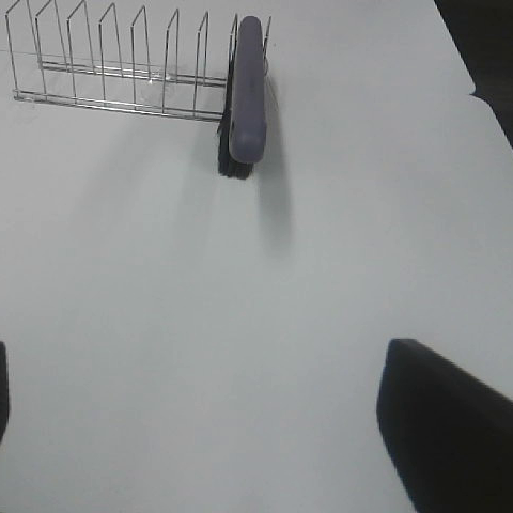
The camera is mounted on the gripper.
Distance the end effector must still advance to draw level with the brush at pixel x=244, y=97? Use m. Number only.
0.348

Could you tell me how far to the left or right the brush at pixel x=244, y=97 is from the fingers? Use m. Number only. Positive means right.
0.048

For alignment with the brush at pixel x=244, y=97, how much vertical motion in the tool frame does the gripper need? Use m. Number only. Positive means down.
-0.023

